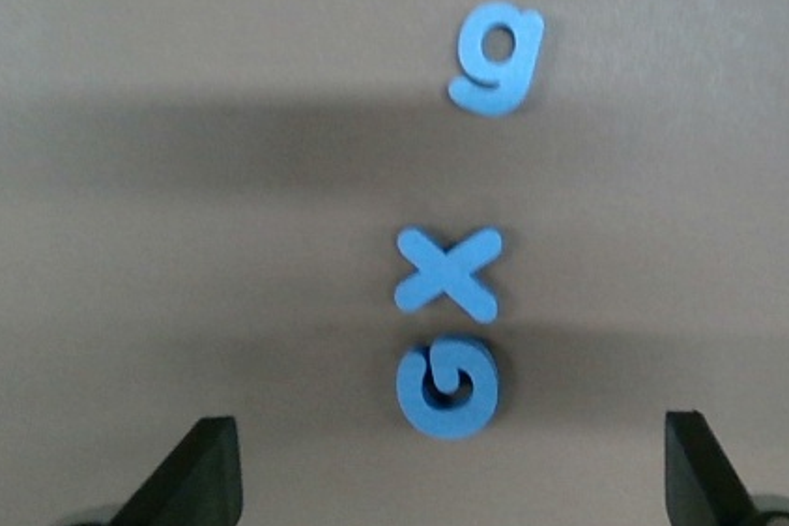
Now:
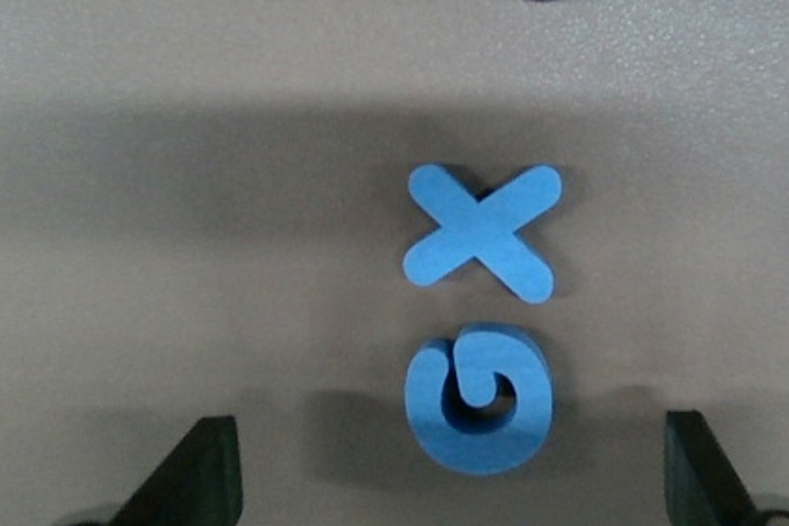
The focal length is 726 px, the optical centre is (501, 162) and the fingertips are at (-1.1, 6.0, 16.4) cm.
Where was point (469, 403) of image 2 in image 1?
[440, 390]
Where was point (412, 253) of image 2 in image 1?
[400, 289]
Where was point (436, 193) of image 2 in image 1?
[416, 248]
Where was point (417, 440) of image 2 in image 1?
[405, 415]
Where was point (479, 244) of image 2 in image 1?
[446, 283]
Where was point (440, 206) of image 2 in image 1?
[419, 257]
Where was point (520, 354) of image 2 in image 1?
[476, 357]
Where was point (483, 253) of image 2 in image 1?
[449, 289]
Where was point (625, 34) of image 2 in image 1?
[544, 139]
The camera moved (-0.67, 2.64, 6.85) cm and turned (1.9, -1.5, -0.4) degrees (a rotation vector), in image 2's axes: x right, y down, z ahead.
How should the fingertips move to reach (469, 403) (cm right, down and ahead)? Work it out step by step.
In image 1: (440, 390)
Lens distortion: small, but the parallax is too slight for a reliable depth
Depth by eye ≈ 15.3 cm
Right of the camera = (x − centre x) × depth / focal length = (469 − 501) × 15.3 / 726 = -0.7 cm
Down from the camera = (y − centre y) × depth / focal length = (403 − 162) × 15.3 / 726 = 5.1 cm
Offset = (right, down, depth) − fingertips = (-0.7, 5.1, 15.3) − (-1.1, 6.0, 16.4) = (0.4, -0.9, -1.1) cm
Between the fingers? yes
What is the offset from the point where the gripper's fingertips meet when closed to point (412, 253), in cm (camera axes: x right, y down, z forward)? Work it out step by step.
In image 1: (400, 289)
Lens distortion: small
Corrected for the turn = (400, 289) rotated by (-1.9, 1.5, 0.4) degrees = (418, 313)
Shift in y = 313 − 253 = 60 px
Pixels from centre = 313 − 162 = 151 px
Depth = (focal length × move down − pixels from centre × move ahead) / shift = (726 × 2.64 − 151 × 6.85) / 60 = (1916.64 − 1034.35) / 60 = 882.29 / 60 = 14.7 cm
Right of the camera = (x − centre x) × depth / focal length = (412 − 501) × 14.7 / 726 = -1.8 cm
Down from the camera = (y − centre y) × depth / focal length = (253 − 162) × 14.7 / 726 = 1.8 cm
Offset = (right, down, depth) − fingertips = (-1.8, 1.8, 14.7) − (-1.1, 6.0, 16.4) = (-0.7, -4.2, -1.7) cm
Between the fingers? no
